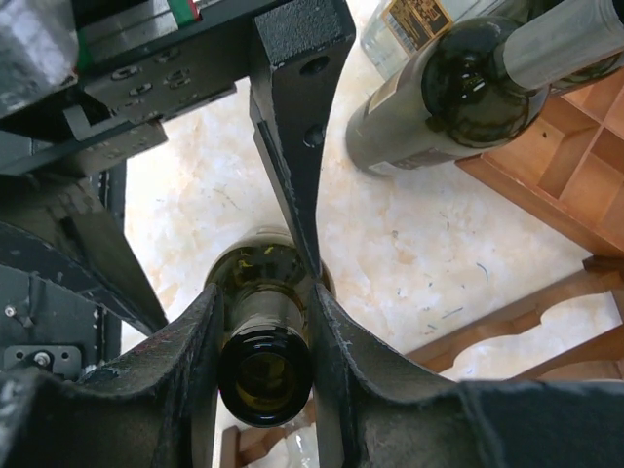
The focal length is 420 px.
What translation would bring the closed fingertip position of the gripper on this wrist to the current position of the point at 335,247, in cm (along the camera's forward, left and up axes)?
(27.3, -3.8, 0.8)

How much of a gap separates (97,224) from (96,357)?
0.934 feet

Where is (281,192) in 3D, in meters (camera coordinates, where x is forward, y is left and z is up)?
(0.148, 0.011, 0.015)

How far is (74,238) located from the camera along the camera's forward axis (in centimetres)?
13.4

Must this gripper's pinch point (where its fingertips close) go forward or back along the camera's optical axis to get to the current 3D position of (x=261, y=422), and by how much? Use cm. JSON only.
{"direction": "back", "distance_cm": 2.9}

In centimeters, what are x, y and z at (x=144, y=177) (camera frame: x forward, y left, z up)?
(38.7, 15.8, 5.3)

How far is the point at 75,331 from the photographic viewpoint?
38.0 cm

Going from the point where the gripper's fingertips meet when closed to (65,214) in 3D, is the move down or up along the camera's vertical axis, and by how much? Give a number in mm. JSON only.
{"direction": "up", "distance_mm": 28}

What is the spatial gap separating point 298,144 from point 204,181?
0.942ft

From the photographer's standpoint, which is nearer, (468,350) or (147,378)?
(147,378)

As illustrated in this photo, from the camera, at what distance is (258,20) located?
0.300ft

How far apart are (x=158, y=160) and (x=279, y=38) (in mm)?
328

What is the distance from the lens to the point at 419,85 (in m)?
0.247

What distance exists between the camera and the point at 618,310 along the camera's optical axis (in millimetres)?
451

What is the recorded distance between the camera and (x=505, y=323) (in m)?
0.419

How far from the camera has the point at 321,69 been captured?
10.2 centimetres

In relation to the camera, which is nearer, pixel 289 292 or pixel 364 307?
pixel 289 292

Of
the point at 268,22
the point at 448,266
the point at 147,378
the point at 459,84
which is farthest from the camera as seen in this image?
the point at 448,266

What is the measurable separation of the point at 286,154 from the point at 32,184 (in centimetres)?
8.2

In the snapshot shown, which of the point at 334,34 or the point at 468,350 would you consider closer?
the point at 334,34

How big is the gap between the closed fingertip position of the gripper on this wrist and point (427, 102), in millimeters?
157

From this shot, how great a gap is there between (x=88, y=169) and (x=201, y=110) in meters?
0.254

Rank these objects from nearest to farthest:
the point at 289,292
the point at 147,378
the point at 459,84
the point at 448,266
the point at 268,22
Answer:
the point at 147,378 → the point at 268,22 → the point at 289,292 → the point at 459,84 → the point at 448,266

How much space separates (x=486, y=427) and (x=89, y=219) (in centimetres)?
15.4

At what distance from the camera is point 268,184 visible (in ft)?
1.335

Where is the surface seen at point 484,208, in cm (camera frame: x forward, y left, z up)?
(44.6, -17.5, 2.6)

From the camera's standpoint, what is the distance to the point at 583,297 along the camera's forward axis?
18.49 inches
